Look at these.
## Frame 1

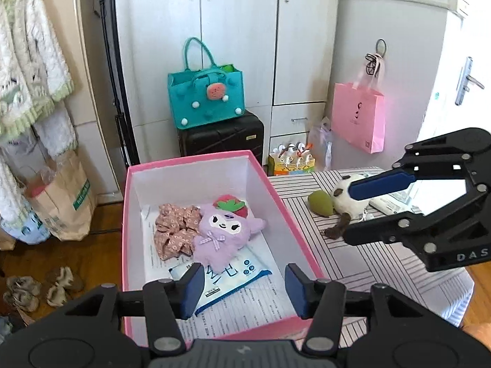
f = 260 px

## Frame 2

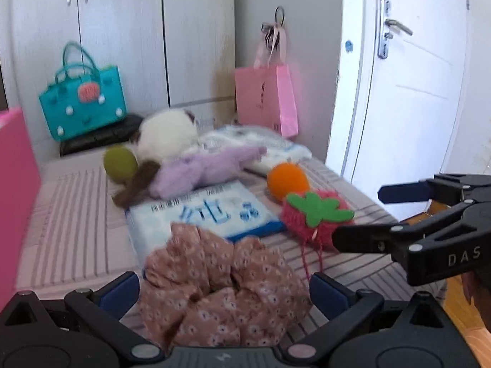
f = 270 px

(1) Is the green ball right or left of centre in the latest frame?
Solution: left
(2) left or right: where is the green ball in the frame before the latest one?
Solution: right
